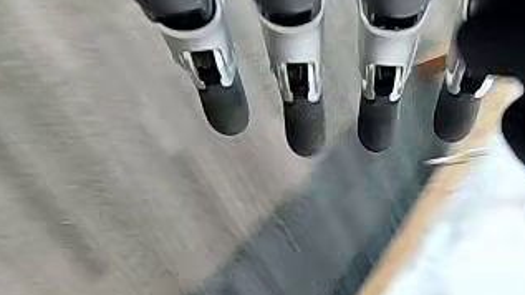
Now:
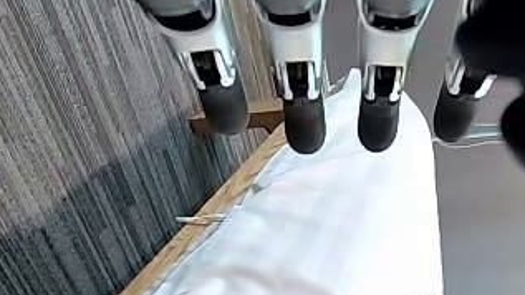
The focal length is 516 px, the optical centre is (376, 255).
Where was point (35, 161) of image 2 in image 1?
hidden
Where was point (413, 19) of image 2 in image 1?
on the gripper
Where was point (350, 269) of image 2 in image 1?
out of view
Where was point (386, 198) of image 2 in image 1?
out of view
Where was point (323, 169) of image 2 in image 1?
out of view
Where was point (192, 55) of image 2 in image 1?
on the gripper
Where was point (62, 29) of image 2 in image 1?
hidden
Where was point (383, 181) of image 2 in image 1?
out of view
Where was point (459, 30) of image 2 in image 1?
on the gripper
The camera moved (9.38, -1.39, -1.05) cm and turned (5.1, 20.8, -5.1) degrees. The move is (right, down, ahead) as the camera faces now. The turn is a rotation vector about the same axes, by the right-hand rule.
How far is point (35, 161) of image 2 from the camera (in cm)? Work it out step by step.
Same point in image 1: hidden, so can't triangulate
Depth by eye ≈ 80.8 cm
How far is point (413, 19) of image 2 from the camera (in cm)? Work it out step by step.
Same point in image 1: it moves with the camera, so can't triangulate
Depth by eye ≈ 13.8 cm
